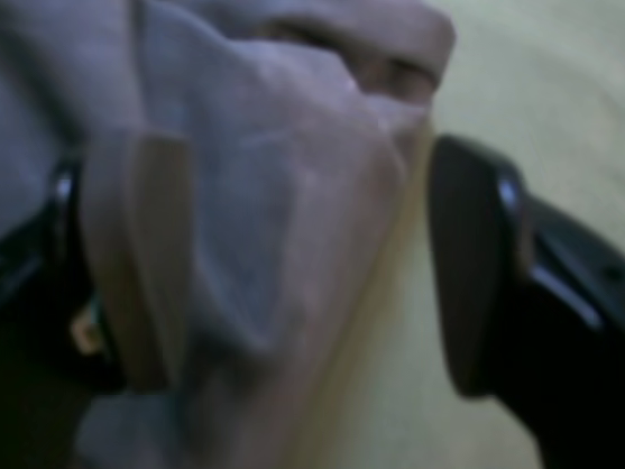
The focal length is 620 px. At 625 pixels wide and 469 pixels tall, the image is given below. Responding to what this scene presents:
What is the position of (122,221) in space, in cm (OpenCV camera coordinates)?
(-2.6, -0.2, 8.3)

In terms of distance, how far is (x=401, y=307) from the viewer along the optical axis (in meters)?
0.207

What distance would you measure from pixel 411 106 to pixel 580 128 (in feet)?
0.268

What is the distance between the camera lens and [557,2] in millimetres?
230

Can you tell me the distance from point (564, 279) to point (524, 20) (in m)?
0.181

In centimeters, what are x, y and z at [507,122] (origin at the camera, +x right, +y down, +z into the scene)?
(7.0, -4.0, 22.0)

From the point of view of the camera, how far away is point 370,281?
0.208 meters

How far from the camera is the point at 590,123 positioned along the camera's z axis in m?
0.220

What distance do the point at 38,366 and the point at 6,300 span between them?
0.011 m

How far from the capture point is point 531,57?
0.225 metres

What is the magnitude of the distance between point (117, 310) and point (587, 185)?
0.593 ft

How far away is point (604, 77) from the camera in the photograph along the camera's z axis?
22.4 cm

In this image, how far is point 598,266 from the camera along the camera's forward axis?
3.02 inches

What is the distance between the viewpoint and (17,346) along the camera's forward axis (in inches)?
2.93

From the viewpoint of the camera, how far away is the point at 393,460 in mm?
196

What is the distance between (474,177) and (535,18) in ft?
0.544

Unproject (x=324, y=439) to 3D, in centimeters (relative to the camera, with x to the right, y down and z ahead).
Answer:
(0.4, 6.5, 19.7)

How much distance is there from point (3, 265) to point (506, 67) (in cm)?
19.4
